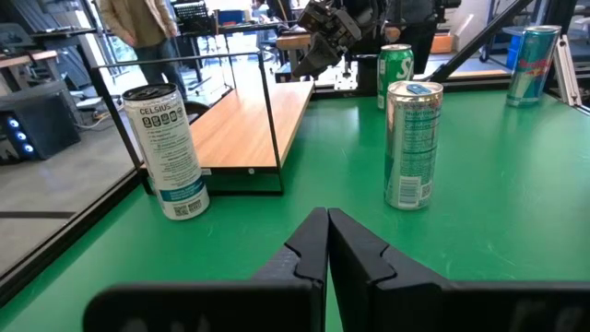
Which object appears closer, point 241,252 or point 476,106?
point 241,252

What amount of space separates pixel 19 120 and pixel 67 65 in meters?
1.551

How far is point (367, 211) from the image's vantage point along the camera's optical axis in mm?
353

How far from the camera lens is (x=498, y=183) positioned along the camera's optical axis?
14.87 inches

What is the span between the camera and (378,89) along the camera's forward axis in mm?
615

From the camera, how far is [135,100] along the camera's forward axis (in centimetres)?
29.0

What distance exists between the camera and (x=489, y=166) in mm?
412

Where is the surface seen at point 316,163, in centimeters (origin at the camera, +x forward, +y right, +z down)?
(46.4, 2.9, -0.8)

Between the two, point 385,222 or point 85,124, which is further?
point 85,124

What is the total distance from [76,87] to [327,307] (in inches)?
188.73

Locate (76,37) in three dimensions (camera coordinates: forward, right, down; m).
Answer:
(3.662, -2.755, -1.628)

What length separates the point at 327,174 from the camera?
0.434 m

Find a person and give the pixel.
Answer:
(139, 23)

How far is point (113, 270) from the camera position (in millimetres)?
311

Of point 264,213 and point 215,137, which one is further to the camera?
point 215,137

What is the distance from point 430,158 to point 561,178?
0.663 ft

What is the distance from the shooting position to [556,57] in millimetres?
586

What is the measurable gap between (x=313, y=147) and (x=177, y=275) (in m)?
0.299
